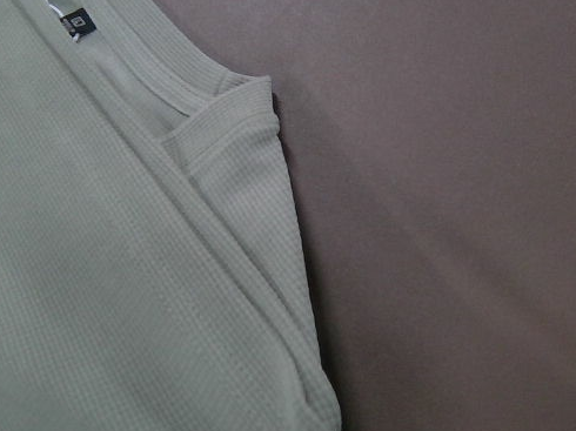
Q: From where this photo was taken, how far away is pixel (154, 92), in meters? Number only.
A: 0.223
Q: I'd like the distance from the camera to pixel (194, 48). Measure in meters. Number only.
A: 0.225
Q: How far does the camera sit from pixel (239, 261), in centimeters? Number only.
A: 18.9
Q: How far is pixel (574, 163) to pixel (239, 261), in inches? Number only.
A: 4.8
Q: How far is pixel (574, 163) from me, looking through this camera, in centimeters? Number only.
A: 19.4
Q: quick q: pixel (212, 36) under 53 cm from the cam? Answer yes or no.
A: yes
